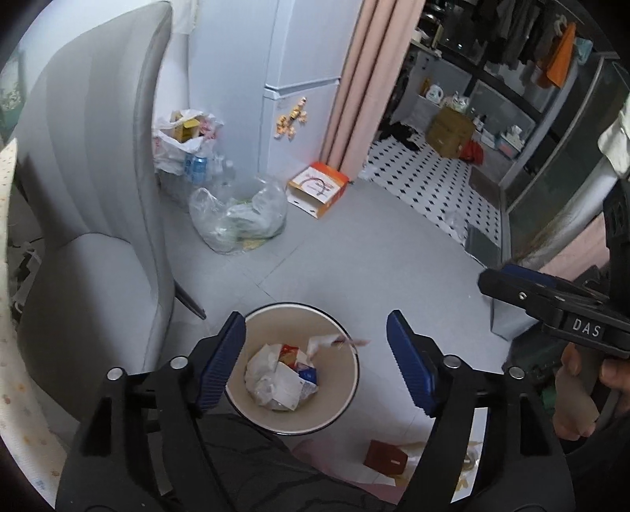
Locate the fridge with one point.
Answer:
[299,79]

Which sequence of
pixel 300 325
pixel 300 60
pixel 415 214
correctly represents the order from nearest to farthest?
1. pixel 300 325
2. pixel 300 60
3. pixel 415 214

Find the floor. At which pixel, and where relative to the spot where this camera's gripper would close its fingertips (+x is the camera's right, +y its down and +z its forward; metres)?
(393, 268), offset (0.363, 0.039, 0.935)

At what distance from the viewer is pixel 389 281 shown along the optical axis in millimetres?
1025

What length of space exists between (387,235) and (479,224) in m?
0.881

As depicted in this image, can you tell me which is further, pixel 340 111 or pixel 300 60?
pixel 340 111

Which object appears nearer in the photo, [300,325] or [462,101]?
[300,325]

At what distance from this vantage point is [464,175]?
6.153 ft

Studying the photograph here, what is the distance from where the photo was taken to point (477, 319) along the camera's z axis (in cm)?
98.7

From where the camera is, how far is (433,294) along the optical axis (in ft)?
3.367

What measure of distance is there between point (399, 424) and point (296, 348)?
1.714 feet

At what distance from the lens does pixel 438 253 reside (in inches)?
46.66

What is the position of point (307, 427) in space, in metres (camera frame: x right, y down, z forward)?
(-0.011, 0.295, 0.330)

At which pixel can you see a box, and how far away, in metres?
(317,188), 1.107 metres

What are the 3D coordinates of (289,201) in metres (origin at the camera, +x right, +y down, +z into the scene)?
(-0.122, -0.247, 1.166)

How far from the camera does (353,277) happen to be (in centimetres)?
99.9

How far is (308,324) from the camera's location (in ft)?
1.549

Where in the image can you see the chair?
(98, 221)

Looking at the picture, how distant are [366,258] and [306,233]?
0.944 ft

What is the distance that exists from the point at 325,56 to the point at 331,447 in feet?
4.481

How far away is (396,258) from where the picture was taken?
1106mm

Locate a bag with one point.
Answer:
[238, 219]

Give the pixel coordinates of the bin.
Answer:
[293,416]
